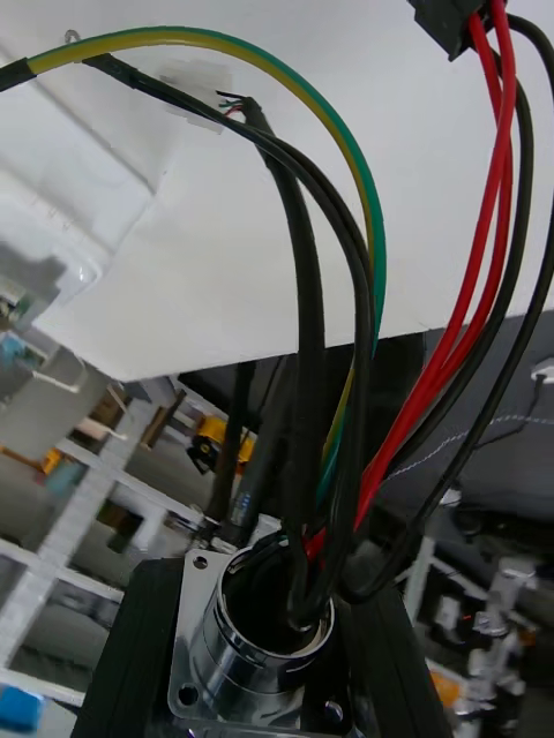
Input: I want to know how far the round metal socket at x=260, y=646 is from pixel x=364, y=87.
Output: Around 26.6cm
Input: Which is nearest the camera out of pixel x=191, y=224 and pixel x=158, y=721?
Output: Pixel x=158, y=721
Input: Pixel x=364, y=87 and pixel x=185, y=271: which is further from the camera?
Output: Pixel x=185, y=271
Input: which of pixel x=476, y=186 and the round metal socket at x=260, y=646 does the camera see from farther away
Output: Pixel x=476, y=186
Input: depth of pixel x=173, y=672
Output: Around 8.0cm
Input: What's the z-distance of pixel x=54, y=173 from the camera?
Output: Around 37.6cm
Input: Pixel x=191, y=224 to pixel x=158, y=721, how far?
Output: Around 37.1cm
